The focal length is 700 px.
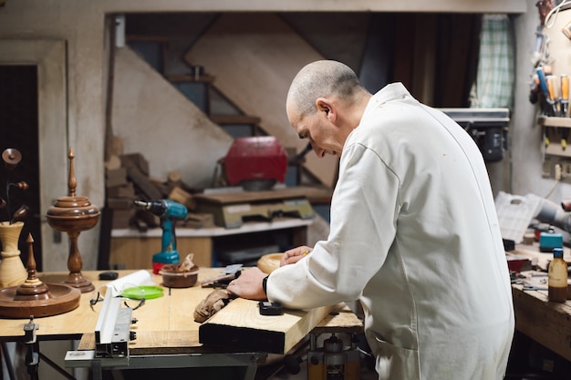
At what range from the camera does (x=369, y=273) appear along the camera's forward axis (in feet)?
6.35

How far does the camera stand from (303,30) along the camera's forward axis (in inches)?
250

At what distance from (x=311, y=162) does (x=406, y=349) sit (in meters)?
4.33

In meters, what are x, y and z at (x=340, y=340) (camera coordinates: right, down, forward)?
(0.20, 0.54, 2.51)

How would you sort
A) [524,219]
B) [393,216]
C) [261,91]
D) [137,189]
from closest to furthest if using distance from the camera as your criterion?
[393,216] → [524,219] → [137,189] → [261,91]

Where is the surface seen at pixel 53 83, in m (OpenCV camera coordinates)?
(-1.45, -0.67, 4.39)

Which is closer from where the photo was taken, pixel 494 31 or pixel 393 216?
pixel 393 216

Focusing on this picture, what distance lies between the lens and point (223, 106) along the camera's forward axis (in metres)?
6.18

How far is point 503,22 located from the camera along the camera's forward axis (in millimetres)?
4559

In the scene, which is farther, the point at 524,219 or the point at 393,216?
the point at 524,219

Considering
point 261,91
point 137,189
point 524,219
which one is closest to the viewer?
point 524,219

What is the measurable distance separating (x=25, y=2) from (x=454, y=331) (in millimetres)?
3506

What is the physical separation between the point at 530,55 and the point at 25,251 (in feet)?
11.6

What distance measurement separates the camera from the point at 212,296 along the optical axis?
242cm

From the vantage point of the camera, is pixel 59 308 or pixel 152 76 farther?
pixel 152 76

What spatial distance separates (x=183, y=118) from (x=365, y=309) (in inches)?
150

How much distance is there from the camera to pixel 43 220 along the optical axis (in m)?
4.46

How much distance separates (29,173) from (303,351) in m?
2.41

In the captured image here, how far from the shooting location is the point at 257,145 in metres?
5.09

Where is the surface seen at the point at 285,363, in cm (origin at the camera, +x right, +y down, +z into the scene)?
(0, 64, 261)

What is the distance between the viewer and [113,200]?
15.4ft

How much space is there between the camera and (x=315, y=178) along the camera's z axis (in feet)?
20.8

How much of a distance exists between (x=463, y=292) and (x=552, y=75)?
99.4 inches
